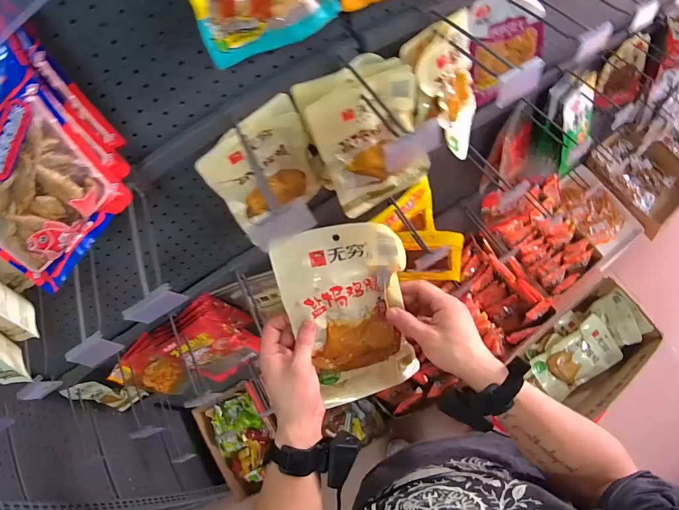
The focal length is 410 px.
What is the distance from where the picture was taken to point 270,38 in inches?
15.06

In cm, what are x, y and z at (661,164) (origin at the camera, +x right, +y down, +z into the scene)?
(132.6, -34.6, 128.2)

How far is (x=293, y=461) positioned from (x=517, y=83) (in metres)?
0.468

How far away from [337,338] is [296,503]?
206 mm

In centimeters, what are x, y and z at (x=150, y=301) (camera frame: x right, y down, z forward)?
(-19.0, 5.0, 37.8)

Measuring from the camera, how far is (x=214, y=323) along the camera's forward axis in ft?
2.417

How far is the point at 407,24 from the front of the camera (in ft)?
1.517

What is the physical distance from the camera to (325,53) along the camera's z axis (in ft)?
1.524

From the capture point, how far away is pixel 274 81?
1.531ft

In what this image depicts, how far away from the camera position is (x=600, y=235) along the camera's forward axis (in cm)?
129.9

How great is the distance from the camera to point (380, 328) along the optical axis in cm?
45.6

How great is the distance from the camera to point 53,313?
1.858 ft

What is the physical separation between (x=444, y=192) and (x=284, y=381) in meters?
0.629

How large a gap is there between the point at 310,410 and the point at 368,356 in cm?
9.5

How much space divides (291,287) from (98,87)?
31.5 cm

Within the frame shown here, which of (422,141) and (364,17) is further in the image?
(422,141)

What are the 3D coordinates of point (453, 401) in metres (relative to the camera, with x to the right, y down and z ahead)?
(0.118, 0.164, 0.419)

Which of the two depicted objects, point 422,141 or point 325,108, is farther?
point 422,141

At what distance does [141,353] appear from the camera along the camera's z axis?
0.728 metres

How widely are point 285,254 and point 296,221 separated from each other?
0.163 ft
